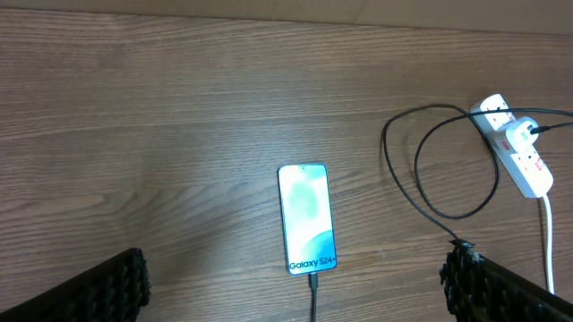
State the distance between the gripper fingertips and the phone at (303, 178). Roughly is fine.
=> 34 centimetres
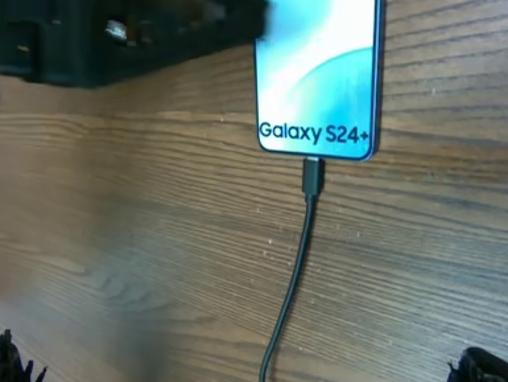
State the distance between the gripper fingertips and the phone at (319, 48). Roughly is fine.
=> 18 centimetres
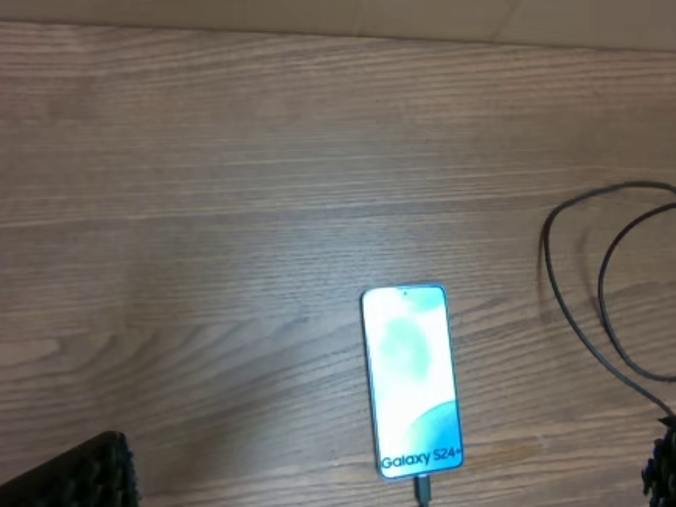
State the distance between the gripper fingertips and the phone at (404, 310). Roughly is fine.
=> 34 centimetres
